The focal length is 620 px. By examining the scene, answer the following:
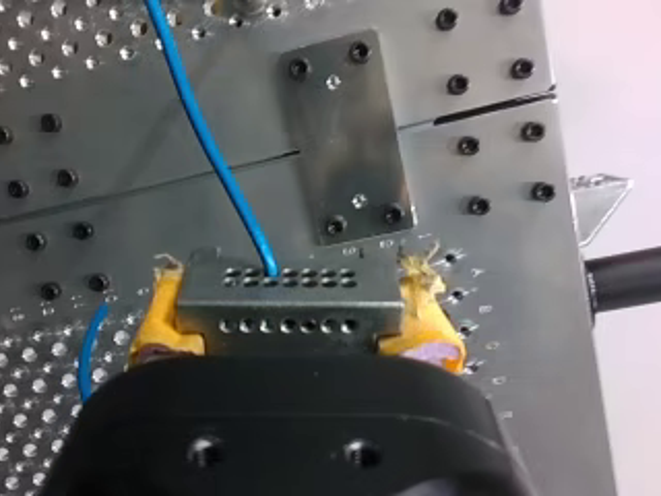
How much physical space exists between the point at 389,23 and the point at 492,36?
0.169ft

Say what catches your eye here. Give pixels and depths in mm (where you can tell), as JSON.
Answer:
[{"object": "metal joining plate", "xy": [343, 133], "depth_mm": 329}, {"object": "grey connector", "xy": [288, 300]}, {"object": "blue cable", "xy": [207, 145]}]

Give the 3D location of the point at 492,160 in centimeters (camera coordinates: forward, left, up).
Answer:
(32.9, -8.3, 4.5)

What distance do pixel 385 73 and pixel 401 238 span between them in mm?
87

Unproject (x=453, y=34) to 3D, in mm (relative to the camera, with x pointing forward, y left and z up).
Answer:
(321, -61, 107)

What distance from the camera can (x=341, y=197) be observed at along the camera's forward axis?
33.5 cm

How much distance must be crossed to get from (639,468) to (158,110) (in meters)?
0.352

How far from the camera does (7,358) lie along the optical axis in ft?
1.230

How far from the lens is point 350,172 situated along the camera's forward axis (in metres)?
0.332

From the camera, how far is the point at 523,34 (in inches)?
12.54

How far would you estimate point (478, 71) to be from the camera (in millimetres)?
324

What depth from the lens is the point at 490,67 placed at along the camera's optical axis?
0.323 meters

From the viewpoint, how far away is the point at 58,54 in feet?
1.114

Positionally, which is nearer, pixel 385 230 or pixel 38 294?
pixel 385 230

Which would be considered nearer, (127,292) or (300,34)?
(300,34)

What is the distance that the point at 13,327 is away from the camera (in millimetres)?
370

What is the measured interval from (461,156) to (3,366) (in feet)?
0.989
